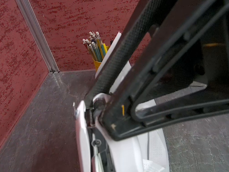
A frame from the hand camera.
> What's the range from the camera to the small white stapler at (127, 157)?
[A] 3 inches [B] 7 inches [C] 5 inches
A
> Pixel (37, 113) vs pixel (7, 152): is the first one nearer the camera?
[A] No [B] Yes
A
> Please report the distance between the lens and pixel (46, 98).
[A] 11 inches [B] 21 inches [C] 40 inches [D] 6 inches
B
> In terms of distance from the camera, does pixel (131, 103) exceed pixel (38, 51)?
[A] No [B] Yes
A
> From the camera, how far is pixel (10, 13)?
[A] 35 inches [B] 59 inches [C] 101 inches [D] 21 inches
D
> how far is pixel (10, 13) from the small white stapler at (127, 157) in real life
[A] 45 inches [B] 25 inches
B
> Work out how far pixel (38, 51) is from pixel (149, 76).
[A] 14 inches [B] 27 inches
B
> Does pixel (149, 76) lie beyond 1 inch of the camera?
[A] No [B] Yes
B
